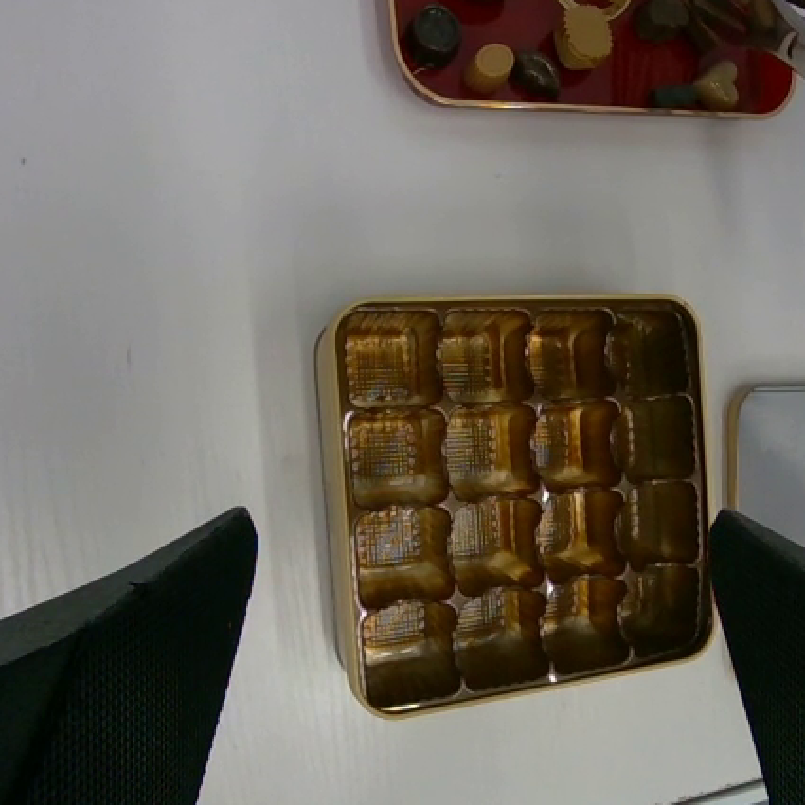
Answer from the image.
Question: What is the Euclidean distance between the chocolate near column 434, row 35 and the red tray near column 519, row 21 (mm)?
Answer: The real-world distance between the chocolate near column 434, row 35 and the red tray near column 519, row 21 is approximately 55mm.

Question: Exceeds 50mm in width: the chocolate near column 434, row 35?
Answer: No

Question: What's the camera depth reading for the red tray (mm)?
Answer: The z-distance from the camera to the red tray is 389mm.

